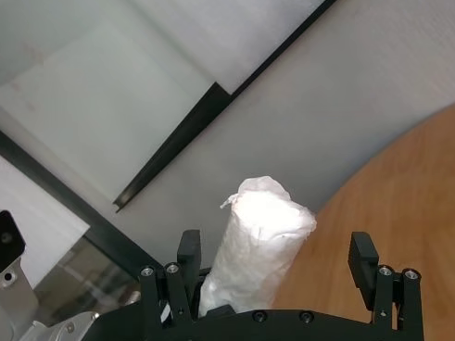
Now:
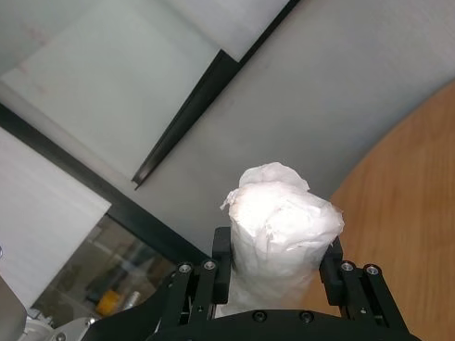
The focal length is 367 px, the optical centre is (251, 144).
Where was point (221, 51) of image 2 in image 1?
[216, 84]
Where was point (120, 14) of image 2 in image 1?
[121, 43]
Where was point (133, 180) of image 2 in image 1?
[115, 203]
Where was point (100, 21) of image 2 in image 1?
[102, 48]
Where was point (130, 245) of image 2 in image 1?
[102, 271]
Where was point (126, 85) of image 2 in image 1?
[119, 109]
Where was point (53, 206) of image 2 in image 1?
[29, 225]
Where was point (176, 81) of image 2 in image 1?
[169, 108]
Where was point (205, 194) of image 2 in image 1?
[187, 219]
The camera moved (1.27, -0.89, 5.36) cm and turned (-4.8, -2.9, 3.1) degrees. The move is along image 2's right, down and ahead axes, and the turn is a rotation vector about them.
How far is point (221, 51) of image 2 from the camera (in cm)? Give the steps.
Same point in image 1: (216, 84)
Lens distortion: small
With the camera's turn undone = (216, 84) rotated by (4.8, 2.9, -3.1) degrees = (230, 54)
Parallax in x = 230 - 221 = 9 px, too small to triangulate
Depth ≈ 72.9 cm
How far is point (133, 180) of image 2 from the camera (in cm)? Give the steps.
Same point in image 1: (115, 203)
Lens distortion: small
With the camera's turn undone = (115, 203) rotated by (4.8, 2.9, -3.1) degrees = (140, 178)
Parallax in x = 140 - 133 = 7 px, too small to triangulate
Depth ≈ 185.4 cm
